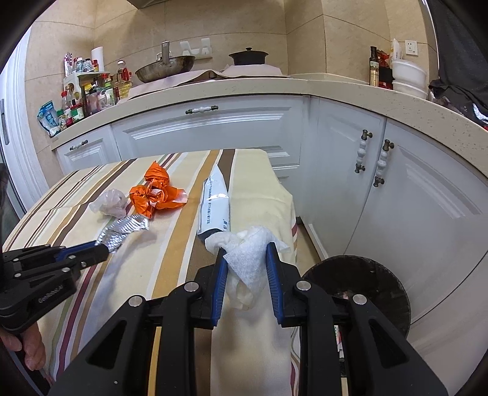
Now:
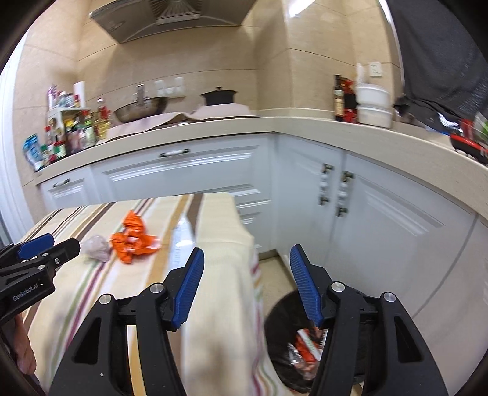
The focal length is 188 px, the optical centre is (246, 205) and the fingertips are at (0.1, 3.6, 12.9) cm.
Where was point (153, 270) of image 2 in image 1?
[178, 228]
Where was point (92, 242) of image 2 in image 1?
[108, 196]
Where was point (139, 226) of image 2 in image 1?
[163, 178]
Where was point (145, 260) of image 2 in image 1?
[168, 215]
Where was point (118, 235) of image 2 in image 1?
[139, 187]
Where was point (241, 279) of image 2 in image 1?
[282, 240]
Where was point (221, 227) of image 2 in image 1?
[257, 182]
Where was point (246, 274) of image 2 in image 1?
[287, 234]
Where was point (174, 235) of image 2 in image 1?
[204, 188]
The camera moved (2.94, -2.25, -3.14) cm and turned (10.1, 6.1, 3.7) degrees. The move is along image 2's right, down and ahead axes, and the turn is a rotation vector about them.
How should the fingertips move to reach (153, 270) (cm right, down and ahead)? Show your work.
In image 1: (178, 228)
Lens distortion: too large to triangulate
Depth by eye ~ 23.1 cm
Right of the camera ~ -13.2 cm
Down from the camera ~ 9.3 cm
Offset = (right, down, depth) - fingertips = (-13.2, 9.3, 23.1) - (0.1, 3.6, 12.9) = (-13.3, 5.7, 10.2) cm
Between the fingers? no
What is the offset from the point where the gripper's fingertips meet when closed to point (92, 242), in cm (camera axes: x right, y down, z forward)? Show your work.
In image 1: (108, 196)
Lens distortion: too large to triangulate
Depth by eye ~ 21.4 cm
Right of the camera ~ -23.9 cm
Down from the camera ~ 5.8 cm
Offset = (right, down, depth) - fingertips = (-23.9, 5.8, 21.4) - (0.1, 3.6, 12.9) = (-24.0, 2.2, 8.5) cm
Between the fingers? no
